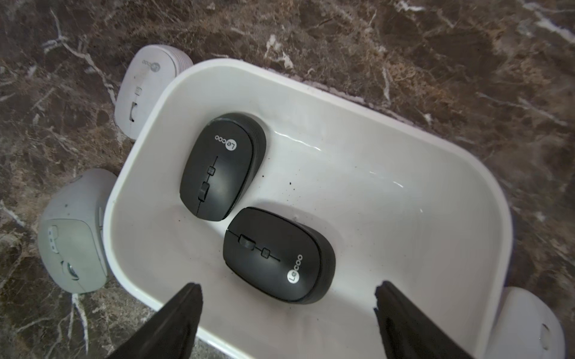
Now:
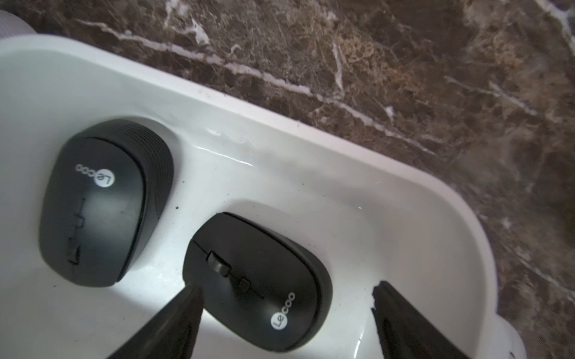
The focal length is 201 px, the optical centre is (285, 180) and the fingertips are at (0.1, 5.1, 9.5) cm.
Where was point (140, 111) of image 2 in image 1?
[250, 108]
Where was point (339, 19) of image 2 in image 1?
[388, 51]
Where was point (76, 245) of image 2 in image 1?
[206, 187]
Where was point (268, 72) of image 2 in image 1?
[333, 87]
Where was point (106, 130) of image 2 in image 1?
[232, 117]
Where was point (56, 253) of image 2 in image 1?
[190, 193]
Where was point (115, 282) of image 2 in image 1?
[221, 219]
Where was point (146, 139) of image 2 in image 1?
[253, 125]
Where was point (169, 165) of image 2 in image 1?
[264, 144]
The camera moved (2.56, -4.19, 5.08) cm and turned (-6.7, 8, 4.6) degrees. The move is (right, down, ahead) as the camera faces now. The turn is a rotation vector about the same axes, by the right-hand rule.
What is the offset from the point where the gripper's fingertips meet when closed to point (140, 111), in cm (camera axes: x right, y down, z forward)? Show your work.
In image 1: (250, 108)
Lens distortion: small
Without the rotation = (250, 108) rotated by (6.7, -8, -4.6) degrees = (210, 81)
Shift in x = 210 − 140 = 70 px
Pixels from centre = 210 − 285 = -75 px
Depth = (focal length × move right − pixels from centre × move ahead) ÷ shift = (201 × 2.56 − (-75) × 5.08) ÷ 70 = (514.56 − (-381)) ÷ 70 = 895.56 ÷ 70 = 12.8 cm
Right of the camera ≈ -9.2 cm
Down from the camera ≈ -4.1 cm
Offset = (right, down, depth) − fingertips = (-9.2, -4.1, 12.8) − (0.1, 5.1, 9.5) = (-9.3, -9.2, 3.3) cm
If I closed now, would that point be between the fingertips? no
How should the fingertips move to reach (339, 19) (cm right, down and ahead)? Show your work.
In image 1: (388, 51)
Lens distortion: small, but non-square pixels can throw off triangulation
Depth by eye ≈ 15.6 cm
Right of the camera ≈ 4.2 cm
Down from the camera ≈ -11.6 cm
Offset = (right, down, depth) − fingertips = (4.2, -11.6, 15.6) − (0.1, 5.1, 9.5) = (4.1, -16.7, 6.1) cm
If I closed now, would that point be between the fingertips? no
